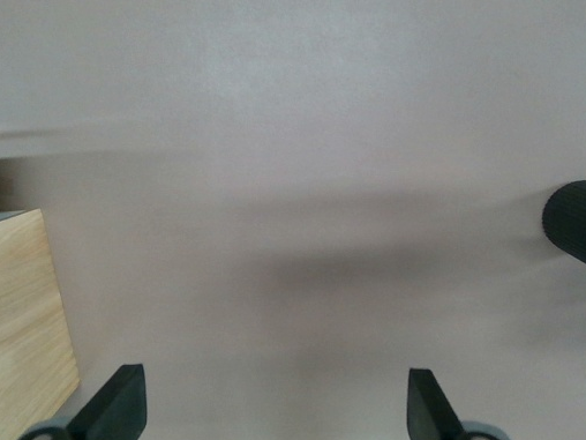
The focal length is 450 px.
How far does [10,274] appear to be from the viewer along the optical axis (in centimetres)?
49.8

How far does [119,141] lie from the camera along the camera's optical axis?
531 millimetres

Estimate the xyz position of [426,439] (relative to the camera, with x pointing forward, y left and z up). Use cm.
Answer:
(12.6, -3.8, -6.2)

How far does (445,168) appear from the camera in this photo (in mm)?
520

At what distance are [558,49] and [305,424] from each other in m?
0.564

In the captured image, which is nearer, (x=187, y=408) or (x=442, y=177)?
(x=442, y=177)

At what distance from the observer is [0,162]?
1.782 ft

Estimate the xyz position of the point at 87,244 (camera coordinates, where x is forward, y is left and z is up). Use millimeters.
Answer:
(564, 256, -30)

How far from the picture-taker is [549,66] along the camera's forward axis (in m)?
0.486

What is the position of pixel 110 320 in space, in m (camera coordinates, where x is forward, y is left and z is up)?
(0.589, 0.238, -0.130)

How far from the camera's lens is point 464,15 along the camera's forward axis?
478 millimetres

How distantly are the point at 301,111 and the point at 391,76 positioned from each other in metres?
0.109

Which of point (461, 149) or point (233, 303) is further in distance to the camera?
point (233, 303)

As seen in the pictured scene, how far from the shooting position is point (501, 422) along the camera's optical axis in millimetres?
600

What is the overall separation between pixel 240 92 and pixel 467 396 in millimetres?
490

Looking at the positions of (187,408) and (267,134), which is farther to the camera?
(187,408)

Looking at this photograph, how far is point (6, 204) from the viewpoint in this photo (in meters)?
0.556

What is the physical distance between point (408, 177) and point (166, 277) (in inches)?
12.78

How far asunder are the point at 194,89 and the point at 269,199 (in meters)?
0.152

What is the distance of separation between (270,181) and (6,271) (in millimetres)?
304

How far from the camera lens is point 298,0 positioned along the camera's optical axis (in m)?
0.483
